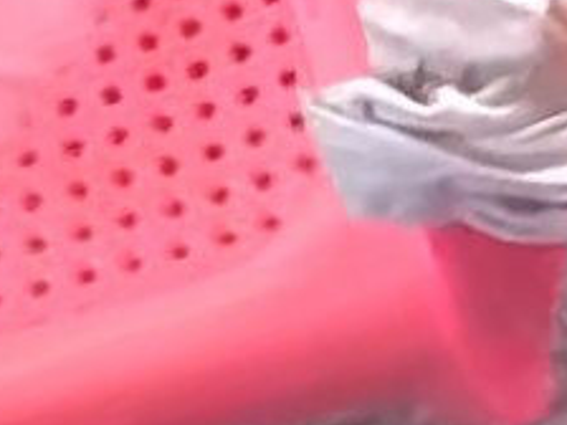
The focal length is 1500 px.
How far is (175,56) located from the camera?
523 millimetres

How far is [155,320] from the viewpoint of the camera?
1.625ft

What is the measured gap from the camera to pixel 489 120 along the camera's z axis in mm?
330

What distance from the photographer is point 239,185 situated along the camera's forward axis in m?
0.494

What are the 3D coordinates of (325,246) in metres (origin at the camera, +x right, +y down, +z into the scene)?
(0.014, 0.011, 0.483)

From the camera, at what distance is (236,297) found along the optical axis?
491 millimetres

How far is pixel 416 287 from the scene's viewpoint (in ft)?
1.563

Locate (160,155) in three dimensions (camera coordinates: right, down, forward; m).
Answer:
(-0.041, -0.019, 0.509)

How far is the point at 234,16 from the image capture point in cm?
51.8

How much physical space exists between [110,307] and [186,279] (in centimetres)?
2.6

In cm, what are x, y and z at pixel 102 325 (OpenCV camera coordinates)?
(-5.8, 3.6, 49.6)

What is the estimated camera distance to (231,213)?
1.615 feet

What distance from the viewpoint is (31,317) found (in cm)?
49.2

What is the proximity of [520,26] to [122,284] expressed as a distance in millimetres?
210

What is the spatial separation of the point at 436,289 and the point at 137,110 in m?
0.124

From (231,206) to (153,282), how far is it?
0.115 feet
